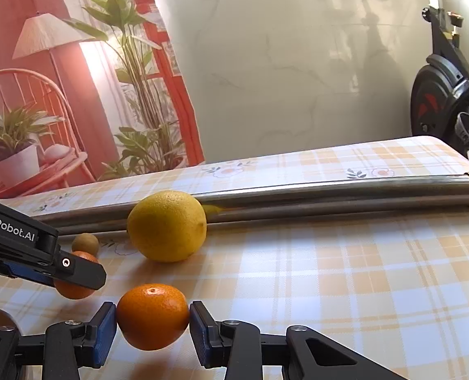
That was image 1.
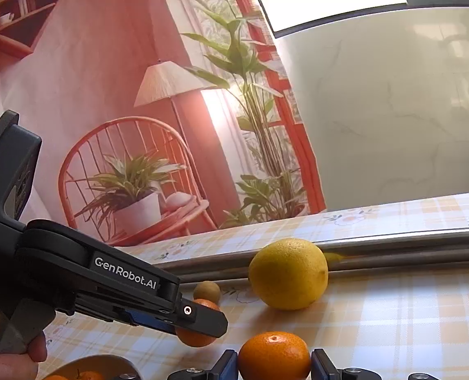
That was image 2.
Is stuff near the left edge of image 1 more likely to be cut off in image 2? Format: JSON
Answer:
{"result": "no"}
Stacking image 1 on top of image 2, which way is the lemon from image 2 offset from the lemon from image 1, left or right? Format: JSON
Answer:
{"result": "right"}
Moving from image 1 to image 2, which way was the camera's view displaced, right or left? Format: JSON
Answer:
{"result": "left"}
